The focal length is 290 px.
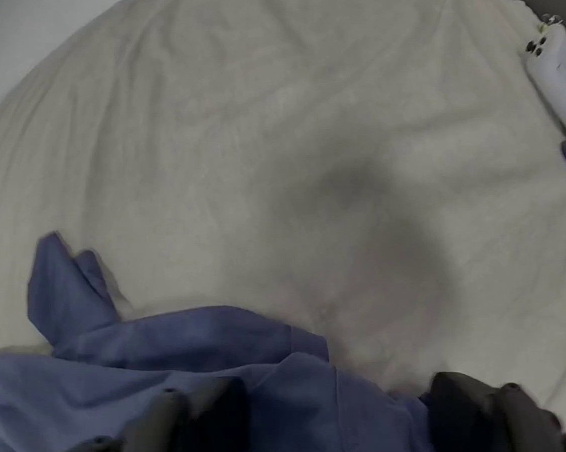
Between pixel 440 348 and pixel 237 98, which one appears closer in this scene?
pixel 440 348

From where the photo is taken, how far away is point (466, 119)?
0.17 metres

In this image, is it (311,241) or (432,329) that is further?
(311,241)

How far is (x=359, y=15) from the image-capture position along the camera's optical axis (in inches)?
9.80

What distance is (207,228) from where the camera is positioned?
0.18 meters

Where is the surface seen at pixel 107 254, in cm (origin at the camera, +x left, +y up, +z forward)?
(13.9, -1.9, 20.0)

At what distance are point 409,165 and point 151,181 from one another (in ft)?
0.63

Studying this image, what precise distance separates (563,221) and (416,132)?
0.13 metres

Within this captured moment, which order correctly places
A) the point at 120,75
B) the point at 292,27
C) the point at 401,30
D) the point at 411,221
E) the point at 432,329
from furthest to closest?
the point at 120,75 → the point at 292,27 → the point at 401,30 → the point at 411,221 → the point at 432,329

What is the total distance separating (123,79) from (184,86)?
124 millimetres

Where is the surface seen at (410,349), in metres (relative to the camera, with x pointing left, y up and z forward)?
(-0.066, -0.066, 0.131)

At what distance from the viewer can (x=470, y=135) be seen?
6.63 inches

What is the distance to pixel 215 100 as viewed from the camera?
0.23 metres

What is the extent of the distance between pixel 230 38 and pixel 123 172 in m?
0.18

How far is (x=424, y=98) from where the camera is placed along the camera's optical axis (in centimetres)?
18.7

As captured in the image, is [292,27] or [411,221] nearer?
[411,221]

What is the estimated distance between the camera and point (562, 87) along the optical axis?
14.6cm

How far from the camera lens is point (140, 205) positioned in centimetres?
20.8

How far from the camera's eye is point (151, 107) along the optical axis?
0.25m

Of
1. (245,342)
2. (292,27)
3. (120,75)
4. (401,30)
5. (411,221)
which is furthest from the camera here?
(120,75)

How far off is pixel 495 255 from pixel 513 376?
0.246ft

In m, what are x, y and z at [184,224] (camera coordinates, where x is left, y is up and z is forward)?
(0.068, 0.002, 0.191)

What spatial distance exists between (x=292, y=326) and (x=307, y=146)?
4.62 inches
